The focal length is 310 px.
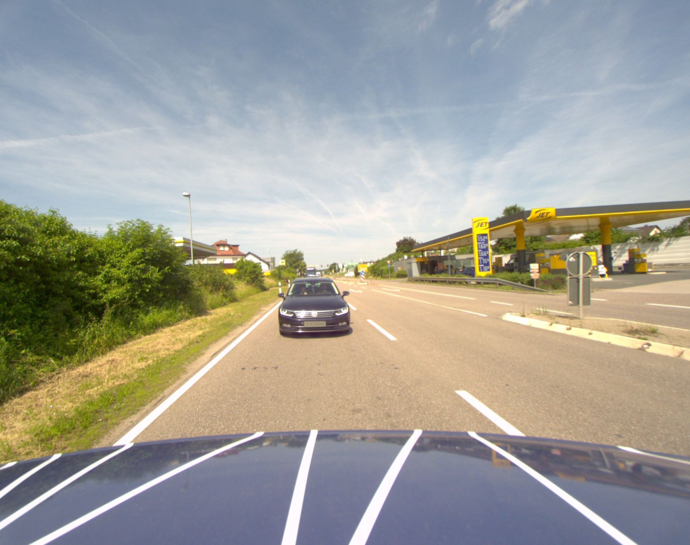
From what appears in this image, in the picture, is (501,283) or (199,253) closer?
(501,283)

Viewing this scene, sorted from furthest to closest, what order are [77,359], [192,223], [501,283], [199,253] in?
[199,253], [192,223], [501,283], [77,359]

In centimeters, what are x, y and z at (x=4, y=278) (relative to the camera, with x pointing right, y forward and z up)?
(-681, 548, -12)

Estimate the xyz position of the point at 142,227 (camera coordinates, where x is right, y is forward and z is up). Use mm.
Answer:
(-7738, 11001, 1702)

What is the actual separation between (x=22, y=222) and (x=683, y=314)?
741 inches

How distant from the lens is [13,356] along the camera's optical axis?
532 centimetres

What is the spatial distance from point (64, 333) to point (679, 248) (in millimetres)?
56431

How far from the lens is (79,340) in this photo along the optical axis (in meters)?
6.45

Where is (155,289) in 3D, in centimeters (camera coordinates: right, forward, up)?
(-711, 1081, -63)

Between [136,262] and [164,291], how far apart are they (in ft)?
5.09

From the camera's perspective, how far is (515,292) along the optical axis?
65.6 feet

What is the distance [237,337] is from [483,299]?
13.5 m

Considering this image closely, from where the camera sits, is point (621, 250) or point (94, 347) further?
point (621, 250)

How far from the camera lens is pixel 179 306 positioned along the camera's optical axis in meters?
12.1

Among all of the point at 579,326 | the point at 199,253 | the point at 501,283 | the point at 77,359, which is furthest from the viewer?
the point at 199,253

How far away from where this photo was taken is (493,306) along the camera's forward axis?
14.0 m

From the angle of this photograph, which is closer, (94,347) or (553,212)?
(94,347)

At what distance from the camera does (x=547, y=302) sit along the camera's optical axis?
1484 centimetres

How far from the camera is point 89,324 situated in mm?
8022

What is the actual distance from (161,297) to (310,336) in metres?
6.65

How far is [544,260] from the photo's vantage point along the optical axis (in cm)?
3018

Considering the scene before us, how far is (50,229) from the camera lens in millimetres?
7437

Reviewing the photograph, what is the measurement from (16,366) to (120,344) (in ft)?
8.43
